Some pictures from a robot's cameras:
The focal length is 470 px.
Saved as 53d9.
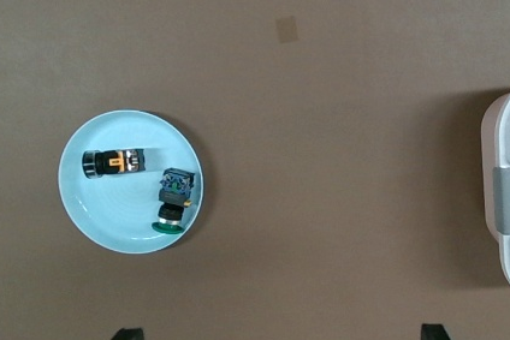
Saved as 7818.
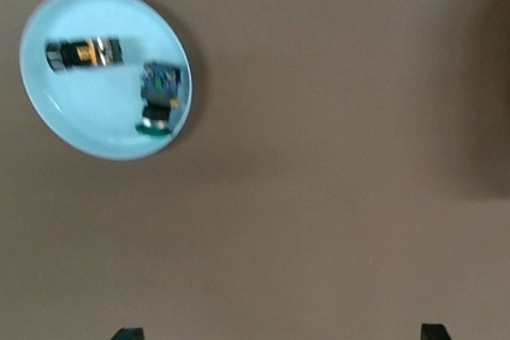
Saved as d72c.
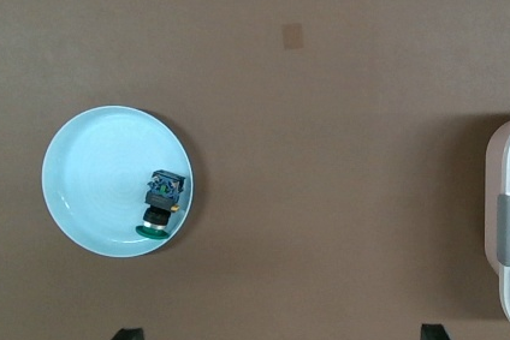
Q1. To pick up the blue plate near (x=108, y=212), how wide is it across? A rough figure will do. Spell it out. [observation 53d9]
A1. Seven inches

